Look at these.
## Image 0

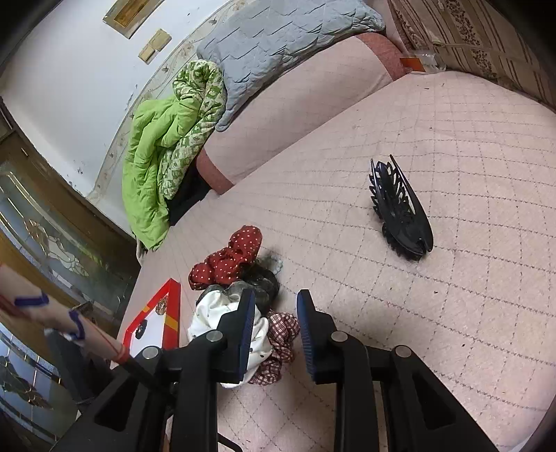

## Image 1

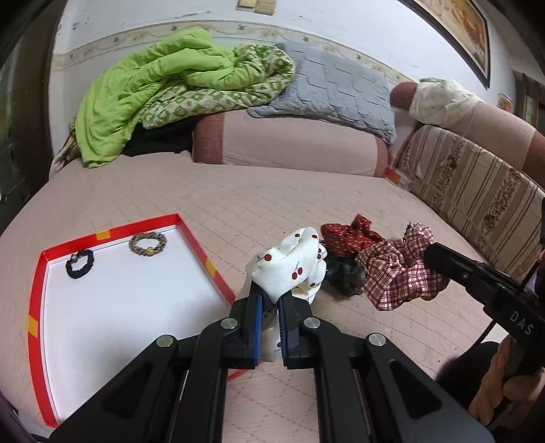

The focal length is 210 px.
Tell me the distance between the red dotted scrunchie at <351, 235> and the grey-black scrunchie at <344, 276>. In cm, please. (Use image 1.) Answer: 5.5 centimeters.
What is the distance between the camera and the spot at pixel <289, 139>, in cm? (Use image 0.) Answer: 57.4 centimeters.
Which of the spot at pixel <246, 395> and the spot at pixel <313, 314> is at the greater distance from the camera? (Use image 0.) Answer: The spot at pixel <246, 395>.
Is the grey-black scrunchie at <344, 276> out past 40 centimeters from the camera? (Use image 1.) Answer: No.
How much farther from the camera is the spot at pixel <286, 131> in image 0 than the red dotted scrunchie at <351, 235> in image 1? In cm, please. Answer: 29.4 centimeters.
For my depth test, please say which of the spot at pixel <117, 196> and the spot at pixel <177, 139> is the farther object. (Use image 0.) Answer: The spot at pixel <117, 196>.
